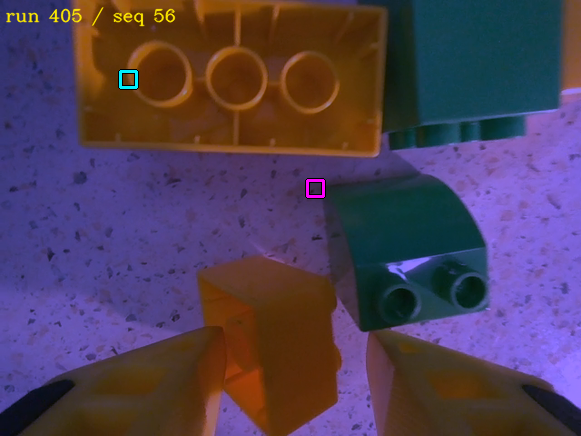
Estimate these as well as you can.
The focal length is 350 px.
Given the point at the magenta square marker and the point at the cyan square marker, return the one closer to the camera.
The closer one is the point at the cyan square marker.
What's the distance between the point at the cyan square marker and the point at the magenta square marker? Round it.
5 cm
